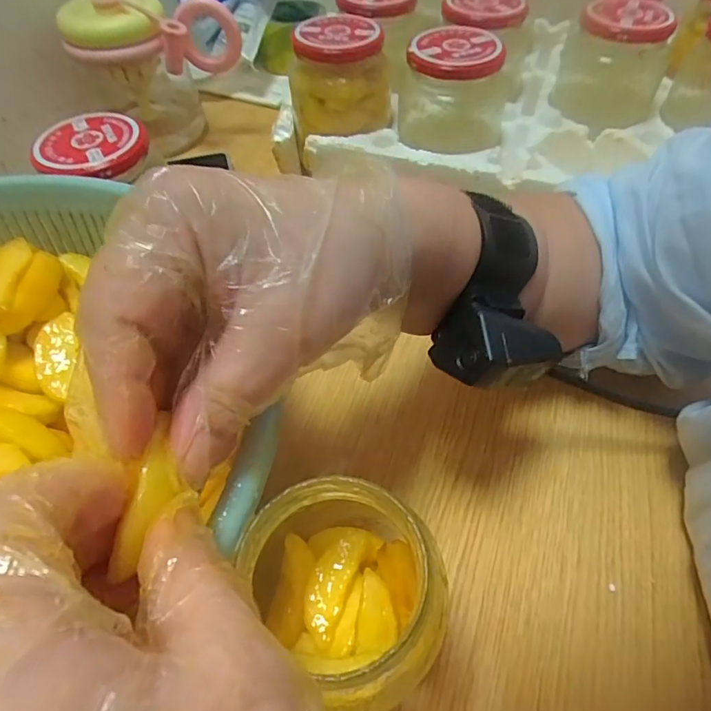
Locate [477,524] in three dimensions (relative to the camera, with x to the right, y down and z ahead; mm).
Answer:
(71, 99, 284)

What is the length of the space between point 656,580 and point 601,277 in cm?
16.9

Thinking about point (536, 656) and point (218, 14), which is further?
point (218, 14)

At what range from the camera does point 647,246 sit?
0.819ft

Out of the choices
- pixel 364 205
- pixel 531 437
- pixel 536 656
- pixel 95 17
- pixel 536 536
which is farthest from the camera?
pixel 95 17

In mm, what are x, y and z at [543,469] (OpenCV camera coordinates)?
(118, 72, 305)

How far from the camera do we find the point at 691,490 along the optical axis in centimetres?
26.4

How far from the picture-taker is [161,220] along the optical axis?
0.139m

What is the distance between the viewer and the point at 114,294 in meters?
0.136

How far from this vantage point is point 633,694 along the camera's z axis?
0.763 ft

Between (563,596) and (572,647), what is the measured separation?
0.024 metres

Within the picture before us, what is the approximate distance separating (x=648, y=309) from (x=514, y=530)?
144mm

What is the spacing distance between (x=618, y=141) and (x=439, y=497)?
1.093 ft

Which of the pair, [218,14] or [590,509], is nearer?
[590,509]

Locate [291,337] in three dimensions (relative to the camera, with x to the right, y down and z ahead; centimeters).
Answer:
(-2.0, -0.5, 15.4)

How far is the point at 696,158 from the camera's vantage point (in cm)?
23.5

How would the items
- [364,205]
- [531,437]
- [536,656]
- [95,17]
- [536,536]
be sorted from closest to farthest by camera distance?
[364,205]
[536,656]
[536,536]
[531,437]
[95,17]

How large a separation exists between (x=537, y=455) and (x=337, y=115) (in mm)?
306

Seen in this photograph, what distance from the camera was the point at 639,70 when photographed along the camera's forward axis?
1.304 feet

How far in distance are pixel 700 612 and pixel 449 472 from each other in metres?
0.148

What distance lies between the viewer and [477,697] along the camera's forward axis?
9.26 inches

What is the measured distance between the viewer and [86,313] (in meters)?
0.138

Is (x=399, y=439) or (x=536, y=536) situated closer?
(x=536, y=536)
